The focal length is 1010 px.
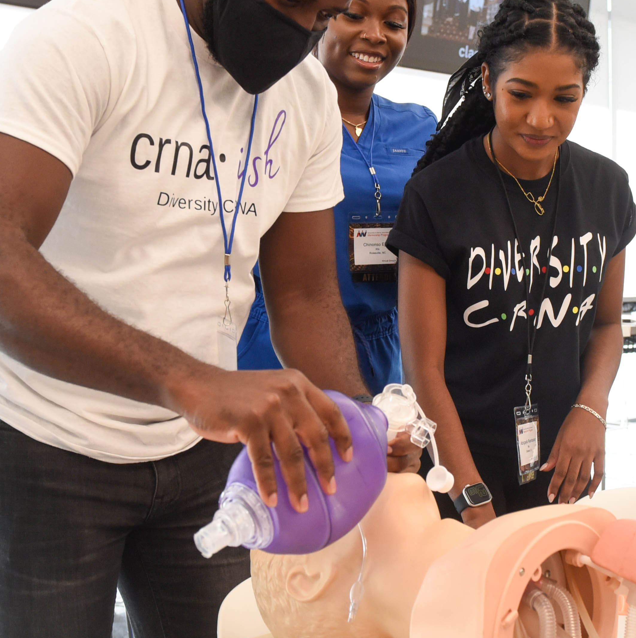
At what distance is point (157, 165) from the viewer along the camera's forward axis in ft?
3.58

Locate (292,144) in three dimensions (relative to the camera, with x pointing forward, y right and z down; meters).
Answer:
(1.24, -0.03, -0.21)

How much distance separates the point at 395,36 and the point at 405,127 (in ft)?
0.58

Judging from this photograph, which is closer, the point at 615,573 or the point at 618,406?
the point at 615,573

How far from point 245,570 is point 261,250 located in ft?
1.32

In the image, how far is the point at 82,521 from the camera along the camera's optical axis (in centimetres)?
110

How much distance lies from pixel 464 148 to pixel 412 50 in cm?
353

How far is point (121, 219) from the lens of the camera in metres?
1.08

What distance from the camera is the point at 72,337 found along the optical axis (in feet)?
2.78

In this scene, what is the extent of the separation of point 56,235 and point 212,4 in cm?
30

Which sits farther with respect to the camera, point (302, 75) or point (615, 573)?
point (302, 75)

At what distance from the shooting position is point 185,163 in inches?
43.8

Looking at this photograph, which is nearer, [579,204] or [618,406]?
[579,204]

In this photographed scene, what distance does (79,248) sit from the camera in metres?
1.09

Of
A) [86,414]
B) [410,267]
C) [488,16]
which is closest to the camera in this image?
[86,414]

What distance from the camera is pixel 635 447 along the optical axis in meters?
5.78

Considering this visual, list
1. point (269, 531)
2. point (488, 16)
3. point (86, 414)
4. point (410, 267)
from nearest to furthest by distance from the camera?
1. point (269, 531)
2. point (86, 414)
3. point (410, 267)
4. point (488, 16)

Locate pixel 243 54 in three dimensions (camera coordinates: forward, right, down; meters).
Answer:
(1.11, -0.08, -0.29)

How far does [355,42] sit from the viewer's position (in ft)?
5.77

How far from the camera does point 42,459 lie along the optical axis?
3.58 ft

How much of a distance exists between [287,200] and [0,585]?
550 mm

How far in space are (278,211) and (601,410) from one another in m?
0.68

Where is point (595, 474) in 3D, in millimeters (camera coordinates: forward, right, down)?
(1582, 439, 246)
